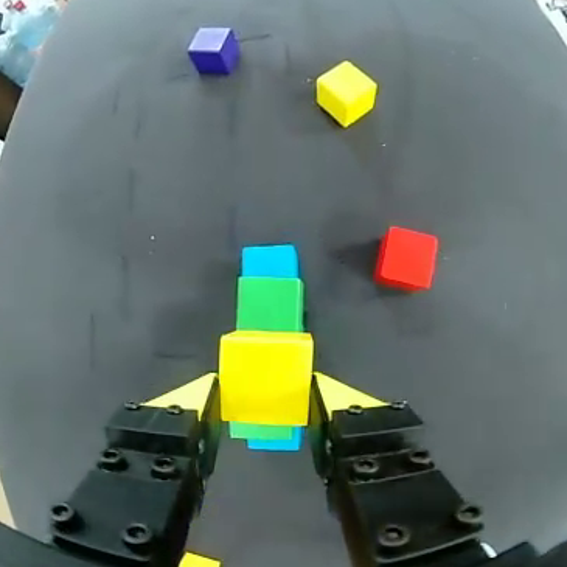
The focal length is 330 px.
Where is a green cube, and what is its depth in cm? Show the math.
Pixel: (271, 302)
Edges: (238, 303), (303, 305)
Span in the image = √((303 − 238)² + (305 − 303)²) = 65 px
Physical span ≈ 3.1 cm
Depth = focal length × physical span / span in the image = 330 × 3.1 / 65 = 15.7 cm
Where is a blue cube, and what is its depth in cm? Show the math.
Pixel: (267, 261)
Edges: (243, 260), (297, 260)
Span in the image = 297 − 243 = 54 px
Physical span ≈ 3.1 cm
Depth = focal length × physical span / span in the image = 330 × 3.1 / 54 = 18.9 cm
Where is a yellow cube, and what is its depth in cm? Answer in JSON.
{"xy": [264, 367], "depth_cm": 10.4}
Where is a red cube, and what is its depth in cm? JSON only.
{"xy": [406, 266], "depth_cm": 17.3}
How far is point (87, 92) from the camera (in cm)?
27.8
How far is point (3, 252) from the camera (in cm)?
26.5
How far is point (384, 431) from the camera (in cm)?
7.2
